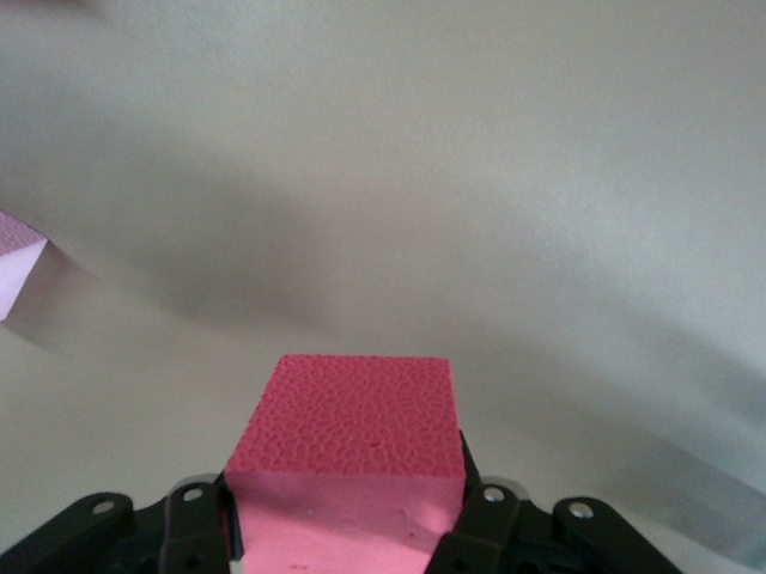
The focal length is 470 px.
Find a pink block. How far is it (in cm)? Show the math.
Position in the image: (344, 472)
Edges: (228, 464), (463, 464)
Size in pixels = 463 - 228 = 235 px
True size ~ 5.9 cm
Depth = focal length * true size / size in pixels = 470 * 5.9 / 235 = 11.8 cm
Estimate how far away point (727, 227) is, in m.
0.277
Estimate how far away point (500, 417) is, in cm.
31.8
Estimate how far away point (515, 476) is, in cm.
33.7
